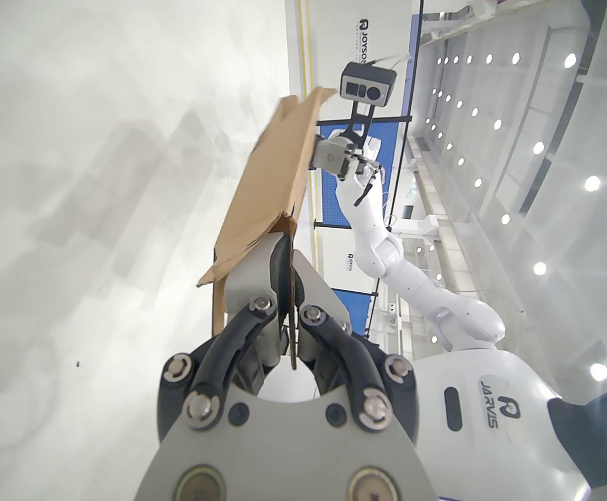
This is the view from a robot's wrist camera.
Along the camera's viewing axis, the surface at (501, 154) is 403.7 cm out.
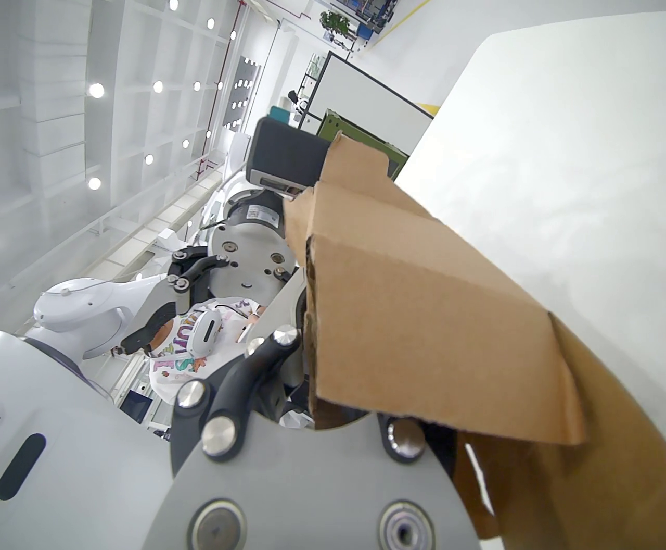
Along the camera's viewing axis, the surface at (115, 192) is 469.8 cm out.
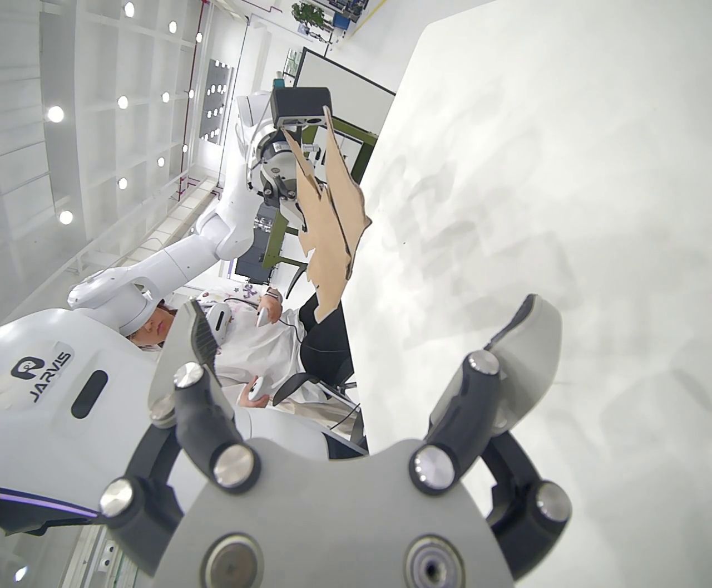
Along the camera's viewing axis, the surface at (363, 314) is 53.5 cm out.
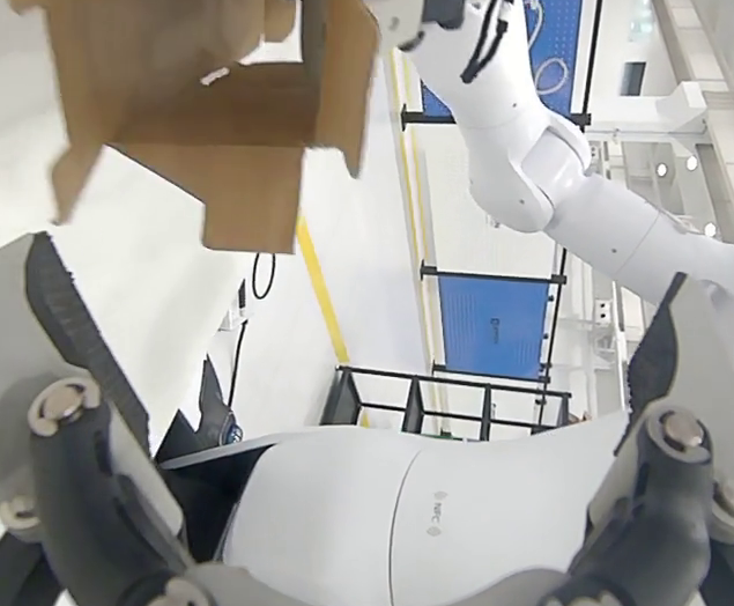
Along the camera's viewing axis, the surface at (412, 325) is 416.0 cm out.
